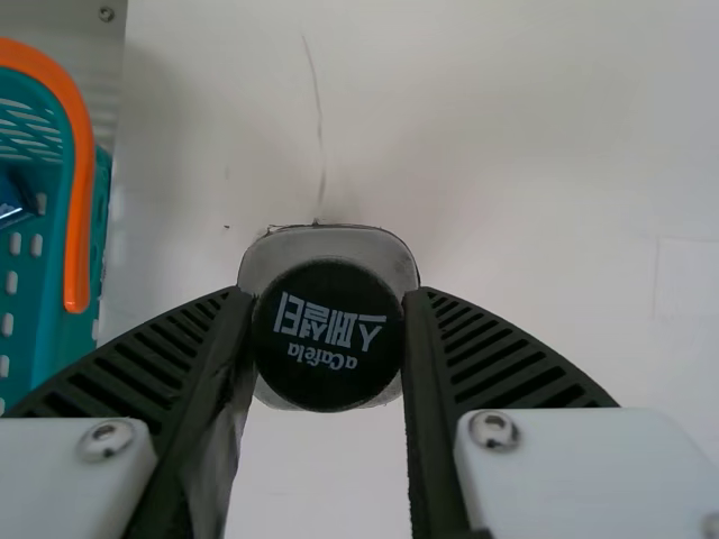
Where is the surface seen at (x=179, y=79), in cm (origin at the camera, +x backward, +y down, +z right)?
(-25.8, -10.9, -10.7)

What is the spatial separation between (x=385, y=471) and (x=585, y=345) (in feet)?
0.51

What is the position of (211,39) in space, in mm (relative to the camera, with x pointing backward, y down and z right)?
(-260, -133, -88)

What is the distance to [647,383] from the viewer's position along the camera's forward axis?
29.6 cm

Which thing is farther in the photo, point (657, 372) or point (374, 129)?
point (657, 372)

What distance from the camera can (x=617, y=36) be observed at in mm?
290

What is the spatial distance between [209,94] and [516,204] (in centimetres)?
20.2

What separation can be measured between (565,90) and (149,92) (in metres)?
0.26

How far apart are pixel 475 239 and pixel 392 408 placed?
0.12 m

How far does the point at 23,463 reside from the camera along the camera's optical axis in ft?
0.20

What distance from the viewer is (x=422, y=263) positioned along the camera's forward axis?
276 millimetres

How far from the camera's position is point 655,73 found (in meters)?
0.29

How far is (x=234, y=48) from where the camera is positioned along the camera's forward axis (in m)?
0.26

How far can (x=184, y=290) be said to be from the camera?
0.26m

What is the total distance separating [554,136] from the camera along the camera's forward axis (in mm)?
286

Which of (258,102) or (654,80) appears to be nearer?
(258,102)

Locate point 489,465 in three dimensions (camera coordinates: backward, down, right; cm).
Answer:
(-6.0, 2.8, 1.8)

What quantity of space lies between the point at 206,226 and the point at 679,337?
0.32 meters

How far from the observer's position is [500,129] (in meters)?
0.28

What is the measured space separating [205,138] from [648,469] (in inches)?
10.27
